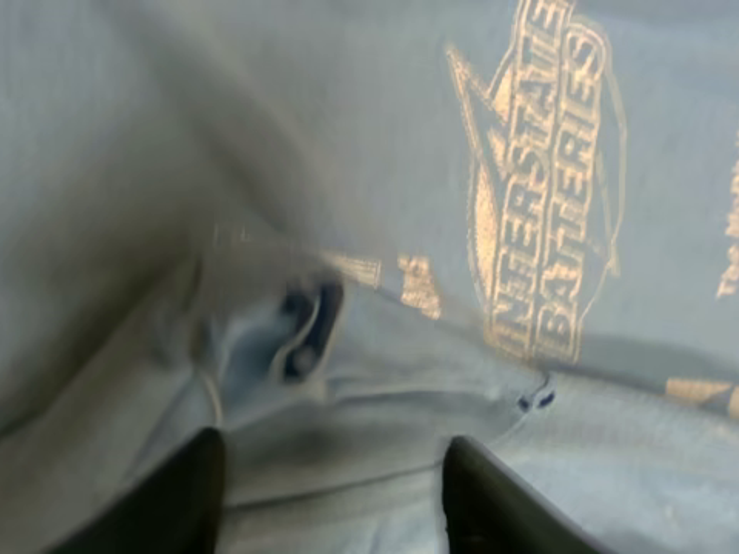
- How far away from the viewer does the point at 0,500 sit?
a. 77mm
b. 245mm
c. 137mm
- c.
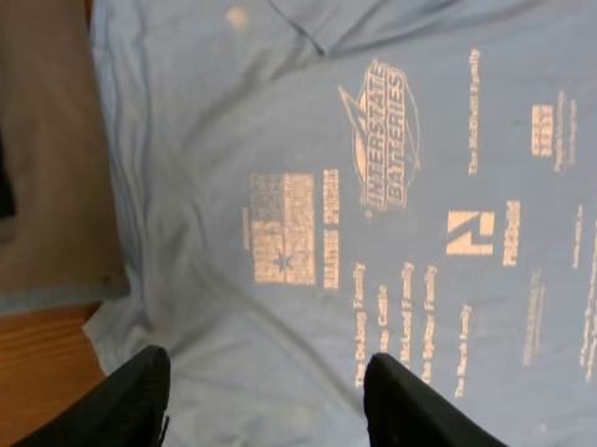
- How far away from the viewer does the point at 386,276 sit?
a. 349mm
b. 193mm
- a.
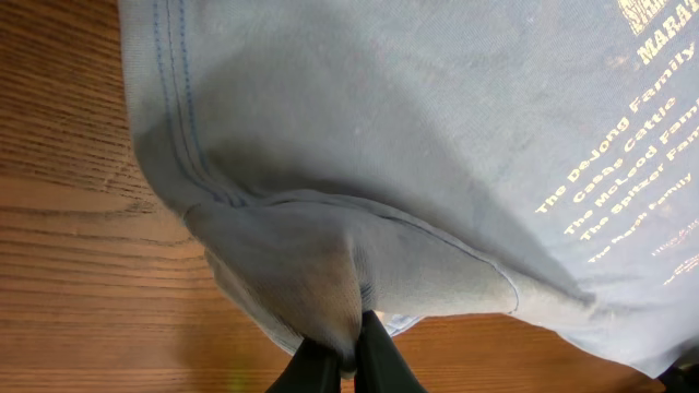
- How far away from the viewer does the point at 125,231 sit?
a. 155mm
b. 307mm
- a.
